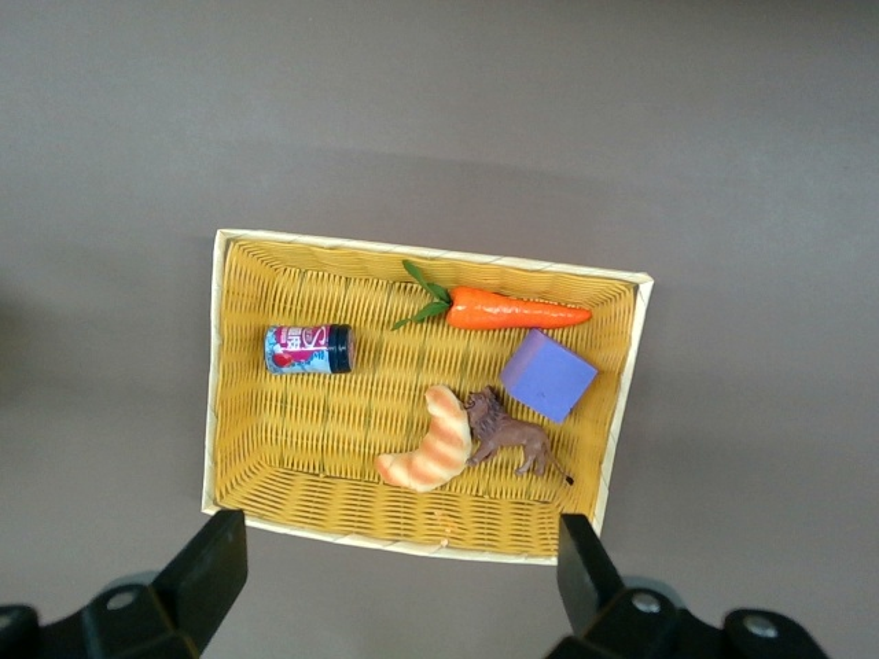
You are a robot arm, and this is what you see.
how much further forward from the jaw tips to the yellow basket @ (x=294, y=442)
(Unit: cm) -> 38.8 centimeters.
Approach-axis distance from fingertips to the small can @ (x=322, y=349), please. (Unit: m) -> 0.334 meters.
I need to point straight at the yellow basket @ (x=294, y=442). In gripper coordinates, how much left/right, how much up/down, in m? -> Left: 0.142 meters and down: 0.103 meters.
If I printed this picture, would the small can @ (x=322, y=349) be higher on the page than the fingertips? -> Yes.
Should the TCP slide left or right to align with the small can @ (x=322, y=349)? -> Left.
